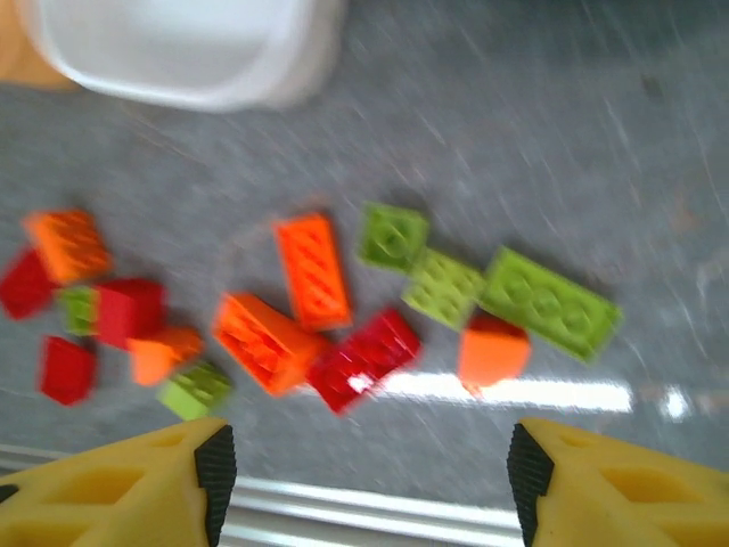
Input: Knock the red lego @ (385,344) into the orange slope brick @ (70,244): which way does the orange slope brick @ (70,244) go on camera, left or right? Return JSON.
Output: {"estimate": "left"}
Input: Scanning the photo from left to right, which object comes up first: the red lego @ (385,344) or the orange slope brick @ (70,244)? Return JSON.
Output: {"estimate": "the orange slope brick"}
